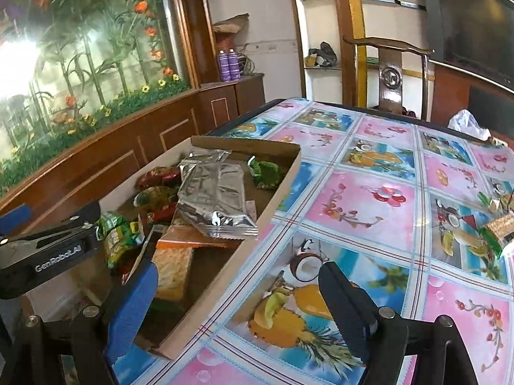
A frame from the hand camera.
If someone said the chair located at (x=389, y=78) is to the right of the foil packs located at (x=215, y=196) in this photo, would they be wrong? No
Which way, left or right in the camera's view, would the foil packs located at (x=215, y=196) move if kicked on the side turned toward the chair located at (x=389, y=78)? Left
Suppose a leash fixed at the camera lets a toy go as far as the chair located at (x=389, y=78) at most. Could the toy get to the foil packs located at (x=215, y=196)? Yes
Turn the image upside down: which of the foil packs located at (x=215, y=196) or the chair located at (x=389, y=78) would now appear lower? The chair
